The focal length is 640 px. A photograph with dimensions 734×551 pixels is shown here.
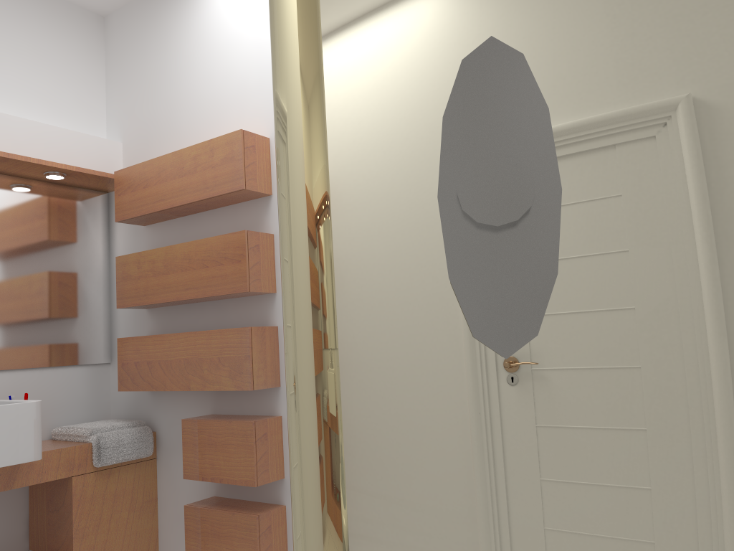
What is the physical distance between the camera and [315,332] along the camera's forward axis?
0.70 ft

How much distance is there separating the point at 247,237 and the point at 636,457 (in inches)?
94.0

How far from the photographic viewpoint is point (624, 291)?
21 cm

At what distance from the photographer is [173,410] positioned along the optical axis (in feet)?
9.67

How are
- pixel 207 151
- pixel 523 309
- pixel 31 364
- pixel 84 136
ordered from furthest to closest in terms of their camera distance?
pixel 84 136, pixel 31 364, pixel 207 151, pixel 523 309

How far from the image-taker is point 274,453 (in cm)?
251

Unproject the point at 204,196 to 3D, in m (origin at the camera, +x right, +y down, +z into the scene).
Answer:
(-0.68, -0.33, 2.65)

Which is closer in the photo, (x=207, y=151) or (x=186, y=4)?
(x=207, y=151)

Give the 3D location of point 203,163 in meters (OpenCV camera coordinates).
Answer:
(-0.68, -0.47, 2.67)

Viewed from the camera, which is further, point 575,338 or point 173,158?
point 173,158

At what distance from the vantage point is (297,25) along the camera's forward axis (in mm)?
223

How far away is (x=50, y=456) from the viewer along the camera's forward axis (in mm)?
2590

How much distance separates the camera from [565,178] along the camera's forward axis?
0.22 m

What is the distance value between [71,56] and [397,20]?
3.54 m

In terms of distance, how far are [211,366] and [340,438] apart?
8.08 feet

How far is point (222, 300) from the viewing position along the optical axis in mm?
2796

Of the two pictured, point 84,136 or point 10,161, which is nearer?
point 10,161

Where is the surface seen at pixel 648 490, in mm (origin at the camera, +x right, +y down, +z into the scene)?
(89, 68, 202)

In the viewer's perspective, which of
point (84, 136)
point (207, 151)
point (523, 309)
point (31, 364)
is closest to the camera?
point (523, 309)

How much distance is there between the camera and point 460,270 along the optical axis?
0.70 feet

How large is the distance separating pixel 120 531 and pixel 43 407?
678mm

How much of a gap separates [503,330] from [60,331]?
322 centimetres

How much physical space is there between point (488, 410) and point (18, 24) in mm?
3535
